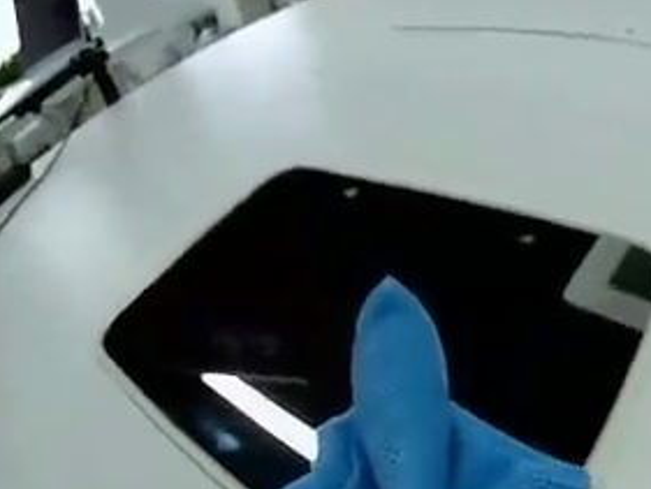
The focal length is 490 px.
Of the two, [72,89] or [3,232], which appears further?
[72,89]

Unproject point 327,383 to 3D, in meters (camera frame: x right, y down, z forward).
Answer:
(0.000, 0.049, 0.168)

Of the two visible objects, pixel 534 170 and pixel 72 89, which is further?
pixel 72 89

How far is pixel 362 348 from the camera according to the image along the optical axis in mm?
131

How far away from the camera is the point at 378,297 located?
13.7 centimetres

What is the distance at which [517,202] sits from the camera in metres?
0.22

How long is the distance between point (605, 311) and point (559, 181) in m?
0.10

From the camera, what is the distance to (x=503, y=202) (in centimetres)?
22.6

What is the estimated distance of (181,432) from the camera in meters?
0.17

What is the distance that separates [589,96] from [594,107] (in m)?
0.02

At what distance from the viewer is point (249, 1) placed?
405.6 cm

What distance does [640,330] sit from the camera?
0.14 m

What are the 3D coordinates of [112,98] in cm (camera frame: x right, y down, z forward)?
(-48.3, -33.3, 100.0)

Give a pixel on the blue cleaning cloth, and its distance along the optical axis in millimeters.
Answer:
(413, 420), 111 millimeters

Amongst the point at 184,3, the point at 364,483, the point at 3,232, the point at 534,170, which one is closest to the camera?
the point at 364,483

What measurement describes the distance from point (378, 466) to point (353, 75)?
1.296ft

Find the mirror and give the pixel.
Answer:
(320, 314)

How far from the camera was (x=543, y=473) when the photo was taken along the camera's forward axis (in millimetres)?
100

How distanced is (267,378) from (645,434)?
134mm
